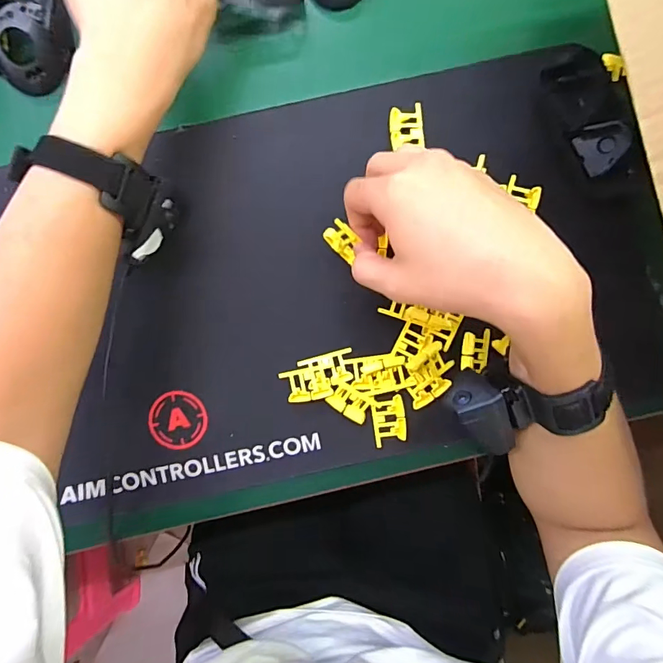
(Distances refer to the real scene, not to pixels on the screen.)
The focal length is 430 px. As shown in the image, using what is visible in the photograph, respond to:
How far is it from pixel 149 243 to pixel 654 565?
41.7cm

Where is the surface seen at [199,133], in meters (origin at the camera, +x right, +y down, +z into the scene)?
(-0.111, -0.167, 0.360)

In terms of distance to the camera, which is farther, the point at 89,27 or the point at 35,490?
the point at 89,27

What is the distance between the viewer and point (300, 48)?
0.381 meters

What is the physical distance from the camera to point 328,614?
0.453 meters

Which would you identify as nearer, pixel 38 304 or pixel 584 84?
pixel 38 304

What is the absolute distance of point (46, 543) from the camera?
217 mm

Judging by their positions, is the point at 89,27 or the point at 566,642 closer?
the point at 89,27

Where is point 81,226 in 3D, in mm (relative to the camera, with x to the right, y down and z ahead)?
(-147, -61, 251)

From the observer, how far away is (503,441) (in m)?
0.329

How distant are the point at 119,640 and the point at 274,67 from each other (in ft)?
4.134

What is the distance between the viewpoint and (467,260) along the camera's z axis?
22.8 centimetres

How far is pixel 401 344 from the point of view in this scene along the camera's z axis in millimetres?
347

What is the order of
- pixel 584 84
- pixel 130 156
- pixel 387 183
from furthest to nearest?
pixel 584 84 → pixel 130 156 → pixel 387 183

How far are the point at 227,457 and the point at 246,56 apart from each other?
0.349 m

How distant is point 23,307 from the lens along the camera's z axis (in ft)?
0.767

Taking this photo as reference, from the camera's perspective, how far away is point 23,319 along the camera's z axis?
23.4 cm

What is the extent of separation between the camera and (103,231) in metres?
0.263

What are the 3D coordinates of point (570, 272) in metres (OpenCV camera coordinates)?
(0.126, -0.031, 0.226)

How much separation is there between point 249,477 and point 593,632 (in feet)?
0.838

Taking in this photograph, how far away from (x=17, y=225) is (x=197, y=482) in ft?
0.741

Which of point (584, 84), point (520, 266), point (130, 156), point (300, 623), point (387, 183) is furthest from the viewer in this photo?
point (300, 623)

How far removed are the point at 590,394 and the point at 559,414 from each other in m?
0.021
